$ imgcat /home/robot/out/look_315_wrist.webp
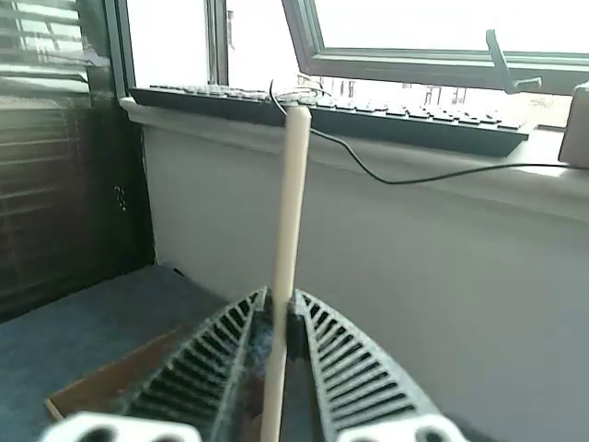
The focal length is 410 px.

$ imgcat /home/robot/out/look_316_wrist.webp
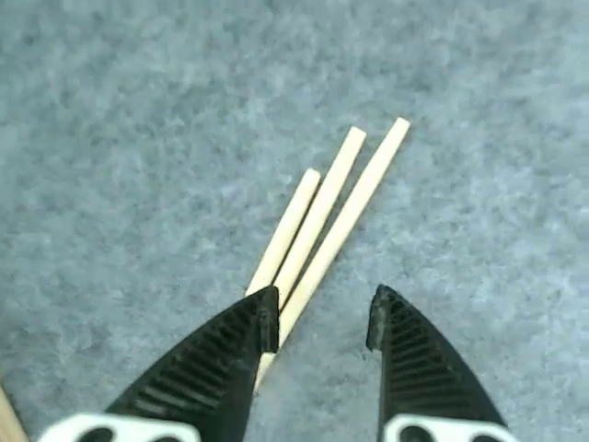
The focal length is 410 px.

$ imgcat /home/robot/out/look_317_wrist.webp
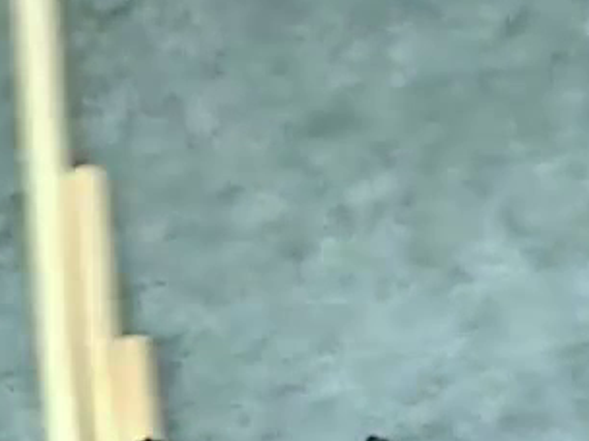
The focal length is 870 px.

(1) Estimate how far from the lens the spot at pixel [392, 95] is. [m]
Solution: roughly 0.125 m
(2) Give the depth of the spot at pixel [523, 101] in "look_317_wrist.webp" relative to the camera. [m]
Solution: roughly 0.123 m
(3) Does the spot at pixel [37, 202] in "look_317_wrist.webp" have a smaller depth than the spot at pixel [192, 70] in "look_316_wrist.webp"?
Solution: no
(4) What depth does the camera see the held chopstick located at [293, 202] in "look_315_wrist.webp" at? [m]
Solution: roughly 0.117 m
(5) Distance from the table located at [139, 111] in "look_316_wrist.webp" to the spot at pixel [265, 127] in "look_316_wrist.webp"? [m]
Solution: roughly 0.035 m
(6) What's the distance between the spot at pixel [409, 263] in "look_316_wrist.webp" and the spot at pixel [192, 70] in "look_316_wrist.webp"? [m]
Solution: roughly 0.085 m
